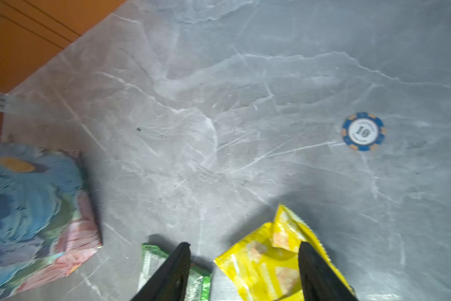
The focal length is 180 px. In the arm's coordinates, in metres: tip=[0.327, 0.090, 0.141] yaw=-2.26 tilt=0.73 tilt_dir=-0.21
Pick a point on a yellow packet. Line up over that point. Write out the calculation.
Yellow packet: at (256, 264)
Where the gripper would land: (271, 222)
Offset right in the image ≈ -0.017 m
Offset up in the image ≈ -0.039 m
Image right, in the arm's axes = (cos(yaw), sin(yaw)) = (cos(-2.26), sin(-2.26)) = (-0.636, -0.772)
Image up, in the arm's axes = (-sin(yaw), cos(yaw)) = (0.772, -0.636)
Move = offset right * image right + offset up * image up = -0.017 * (-0.636, -0.772) + (-0.039) * (0.772, -0.636) = (-0.019, 0.038) m
New position = tip + move = (0.327, 0.090) + (-0.019, 0.038) = (0.308, 0.128) m
Distance to move = sqrt((-0.019)^2 + 0.038^2) = 0.042 m
Lined up before moving (within 0.02 m)? 0.042 >= 0.02, so no
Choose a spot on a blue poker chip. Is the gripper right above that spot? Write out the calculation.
Blue poker chip: at (363, 131)
Where the gripper would land: (271, 222)
Offset right in the image ≈ 0.093 m
Offset up in the image ≈ 0.085 m
Image right, in the arm's axes = (cos(yaw), sin(yaw)) = (cos(-2.26), sin(-2.26)) = (-0.636, -0.772)
Image up, in the arm's axes = (-sin(yaw), cos(yaw)) = (0.772, -0.636)
Move = offset right * image right + offset up * image up = 0.093 * (-0.636, -0.772) + 0.085 * (0.772, -0.636) = (0.006, -0.126) m
New position = tip + move = (0.327, 0.090) + (0.006, -0.126) = (0.333, -0.036) m
Distance to move = sqrt(0.006^2 + (-0.126)^2) = 0.126 m
Lined up (within 0.02 m)? 0.126 >= 0.02, so no
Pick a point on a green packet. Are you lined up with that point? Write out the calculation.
Green packet: at (149, 262)
Where the gripper would land: (271, 222)
Offset right in the image ≈ -0.192 m
Offset up in the image ≈ -0.072 m
Image right, in the arm's axes = (cos(yaw), sin(yaw)) = (cos(-2.26), sin(-2.26)) = (-0.636, -0.772)
Image up, in the arm's axes = (-sin(yaw), cos(yaw)) = (0.772, -0.636)
Move = offset right * image right + offset up * image up = -0.192 * (-0.636, -0.772) + (-0.072) * (0.772, -0.636) = (0.067, 0.194) m
New position = tip + move = (0.327, 0.090) + (0.067, 0.194) = (0.394, 0.284) m
Distance to move = sqrt(0.067^2 + 0.194^2) = 0.205 m
Lined up (within 0.02 m)? 0.205 >= 0.02, so no
